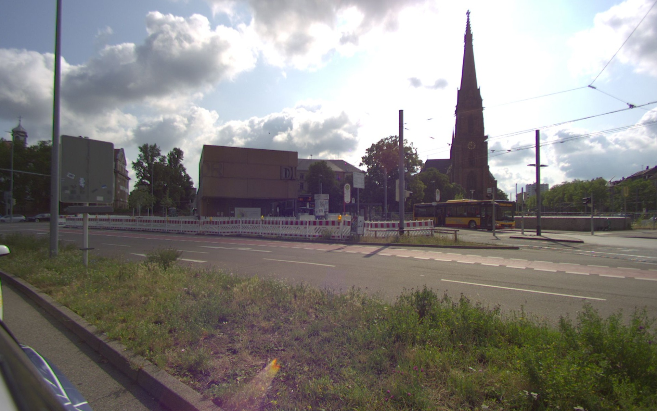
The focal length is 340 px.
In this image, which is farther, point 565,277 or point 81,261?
point 81,261

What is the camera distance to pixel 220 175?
3186 cm

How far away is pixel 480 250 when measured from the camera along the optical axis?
14023mm

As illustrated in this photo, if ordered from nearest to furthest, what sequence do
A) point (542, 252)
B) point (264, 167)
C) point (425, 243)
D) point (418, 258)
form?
point (418, 258)
point (542, 252)
point (425, 243)
point (264, 167)

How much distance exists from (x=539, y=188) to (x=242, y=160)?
2457cm

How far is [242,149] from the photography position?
3271 centimetres

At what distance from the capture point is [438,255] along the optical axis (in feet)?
40.4

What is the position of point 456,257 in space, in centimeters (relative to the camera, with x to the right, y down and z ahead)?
(461, 178, 1184)

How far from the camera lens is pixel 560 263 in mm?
10429

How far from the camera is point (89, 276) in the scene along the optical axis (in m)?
7.33

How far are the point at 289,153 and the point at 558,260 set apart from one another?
26551 mm

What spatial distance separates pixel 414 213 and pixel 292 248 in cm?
2835

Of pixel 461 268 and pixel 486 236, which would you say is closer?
pixel 461 268

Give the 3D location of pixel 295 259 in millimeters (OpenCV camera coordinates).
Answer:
(-936, 1778, 11279)

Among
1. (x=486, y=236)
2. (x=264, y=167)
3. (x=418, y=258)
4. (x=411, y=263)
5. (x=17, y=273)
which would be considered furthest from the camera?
(x=264, y=167)

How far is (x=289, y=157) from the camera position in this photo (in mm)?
34401

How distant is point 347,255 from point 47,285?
27.0 feet

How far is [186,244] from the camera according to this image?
18.1 m

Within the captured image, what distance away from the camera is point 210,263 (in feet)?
35.7

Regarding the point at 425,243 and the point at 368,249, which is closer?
the point at 368,249

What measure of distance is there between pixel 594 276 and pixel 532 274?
1.40 m

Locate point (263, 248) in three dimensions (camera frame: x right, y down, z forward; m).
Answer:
(-2.66, 1.89, 15.09)

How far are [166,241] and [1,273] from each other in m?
11.9
